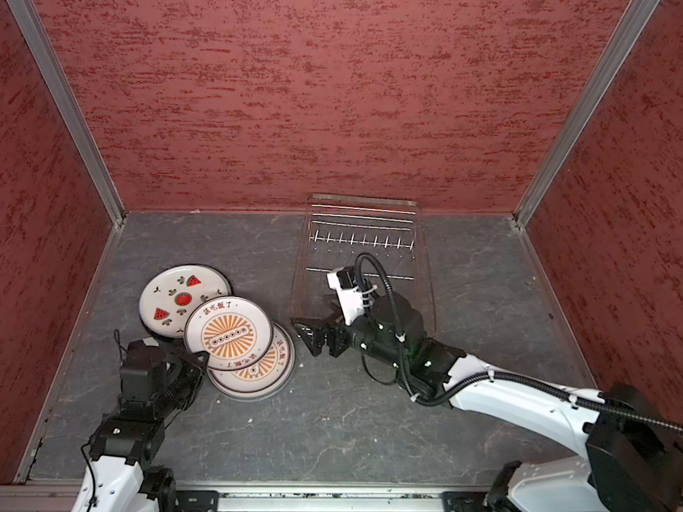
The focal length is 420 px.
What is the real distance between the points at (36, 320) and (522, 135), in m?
1.226
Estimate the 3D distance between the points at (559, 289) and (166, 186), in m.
1.113
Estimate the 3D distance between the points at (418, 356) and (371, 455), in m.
0.295
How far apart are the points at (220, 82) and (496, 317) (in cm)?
86.0
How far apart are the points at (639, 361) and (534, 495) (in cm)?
44.6
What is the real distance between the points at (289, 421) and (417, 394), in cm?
35.2
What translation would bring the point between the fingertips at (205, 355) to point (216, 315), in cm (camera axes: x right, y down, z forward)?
0.9, -6.8, 6.7
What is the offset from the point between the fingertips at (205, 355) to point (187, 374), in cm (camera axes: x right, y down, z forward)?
-0.8, 1.0, -10.2
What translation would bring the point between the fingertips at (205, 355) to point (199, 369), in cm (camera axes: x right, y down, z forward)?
1.5, -0.3, -11.3
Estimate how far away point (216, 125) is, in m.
1.048
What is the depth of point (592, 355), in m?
0.990
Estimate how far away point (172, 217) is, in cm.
123.5
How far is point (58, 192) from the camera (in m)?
0.982
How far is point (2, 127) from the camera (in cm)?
79.8
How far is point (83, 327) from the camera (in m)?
1.044
